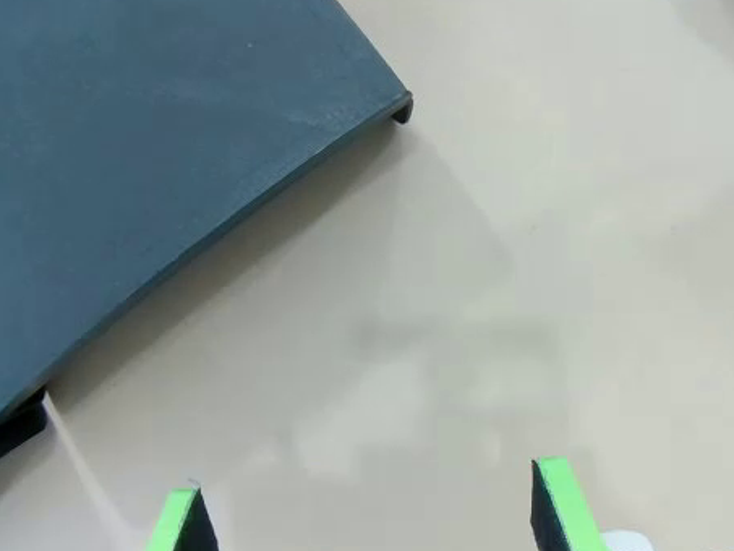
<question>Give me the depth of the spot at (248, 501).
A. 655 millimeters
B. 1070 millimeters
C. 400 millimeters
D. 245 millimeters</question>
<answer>D. 245 millimeters</answer>
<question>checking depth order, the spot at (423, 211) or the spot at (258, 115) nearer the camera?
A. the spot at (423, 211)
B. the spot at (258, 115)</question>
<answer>B. the spot at (258, 115)</answer>
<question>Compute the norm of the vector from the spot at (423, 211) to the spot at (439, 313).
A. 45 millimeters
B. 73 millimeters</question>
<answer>A. 45 millimeters</answer>
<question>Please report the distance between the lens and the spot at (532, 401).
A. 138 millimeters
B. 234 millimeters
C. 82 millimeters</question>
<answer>B. 234 millimeters</answer>
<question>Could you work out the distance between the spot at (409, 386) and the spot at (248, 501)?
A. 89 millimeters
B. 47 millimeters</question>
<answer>A. 89 millimeters</answer>
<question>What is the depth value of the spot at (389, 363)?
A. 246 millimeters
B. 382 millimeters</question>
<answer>A. 246 millimeters</answer>
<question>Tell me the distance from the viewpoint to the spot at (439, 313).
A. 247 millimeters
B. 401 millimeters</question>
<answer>A. 247 millimeters</answer>
